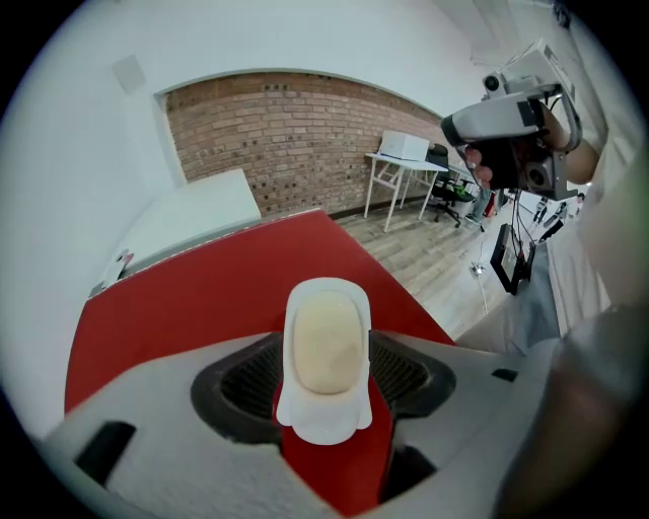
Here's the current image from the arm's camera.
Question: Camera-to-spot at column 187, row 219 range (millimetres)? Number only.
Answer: 417

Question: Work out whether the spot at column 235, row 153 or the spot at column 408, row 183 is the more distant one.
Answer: spot at column 408, row 183

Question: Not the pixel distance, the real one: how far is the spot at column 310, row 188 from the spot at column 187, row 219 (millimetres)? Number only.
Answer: 1327

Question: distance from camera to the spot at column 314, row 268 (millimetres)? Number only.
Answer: 280

